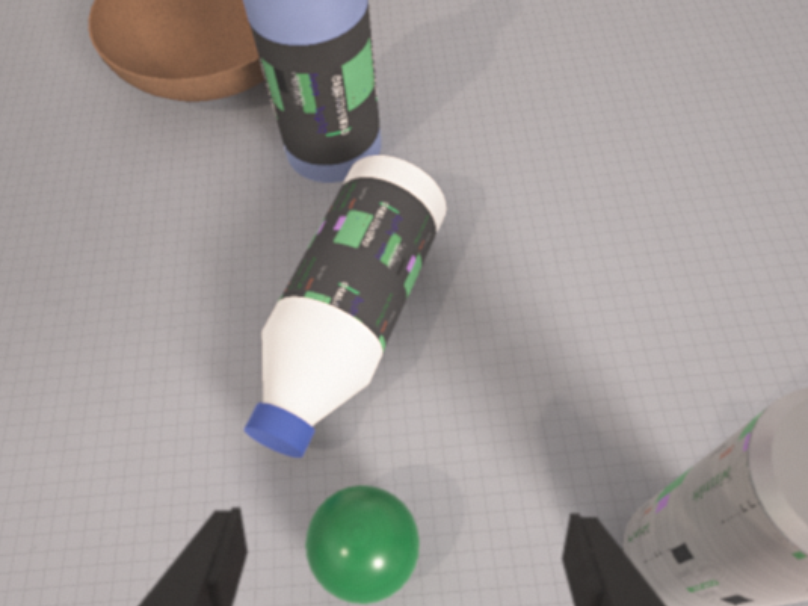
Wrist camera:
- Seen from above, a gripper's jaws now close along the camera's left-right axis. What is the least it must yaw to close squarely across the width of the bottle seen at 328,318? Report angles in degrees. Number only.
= 25
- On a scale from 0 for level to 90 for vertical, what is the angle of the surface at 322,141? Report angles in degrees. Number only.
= 90
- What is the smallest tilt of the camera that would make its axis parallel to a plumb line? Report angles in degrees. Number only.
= 31
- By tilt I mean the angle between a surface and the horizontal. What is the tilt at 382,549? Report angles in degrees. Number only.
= 30
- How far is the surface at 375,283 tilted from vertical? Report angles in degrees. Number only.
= 51
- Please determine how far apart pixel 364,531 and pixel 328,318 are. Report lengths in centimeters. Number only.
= 9.5
